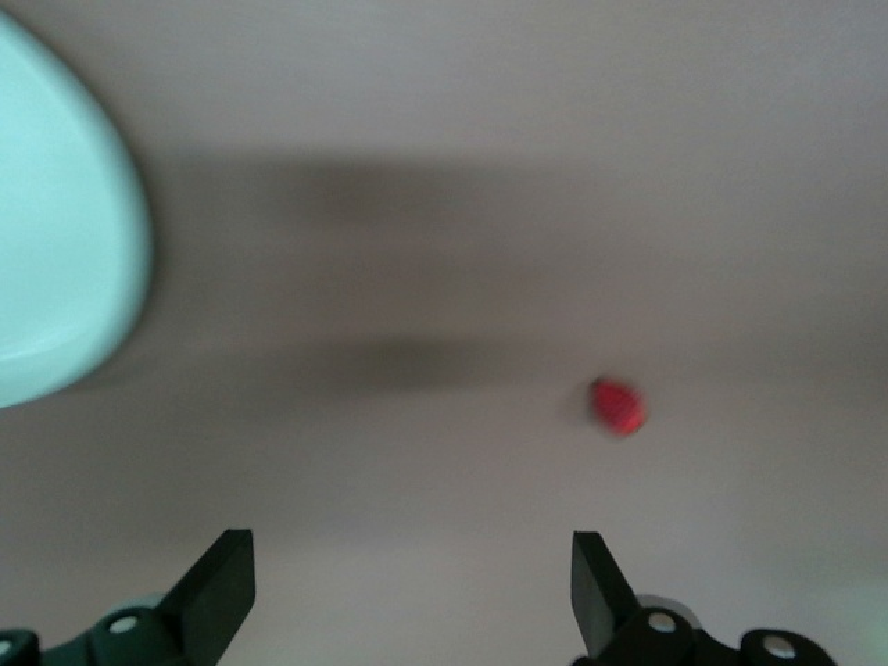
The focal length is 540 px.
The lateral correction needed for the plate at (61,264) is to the left.
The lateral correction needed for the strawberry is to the right.
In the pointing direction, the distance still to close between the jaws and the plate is 10 centimeters.
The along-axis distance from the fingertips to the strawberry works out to 18 centimeters.
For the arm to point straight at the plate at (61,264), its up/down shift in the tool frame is 9 centimeters up.
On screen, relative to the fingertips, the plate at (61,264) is higher.
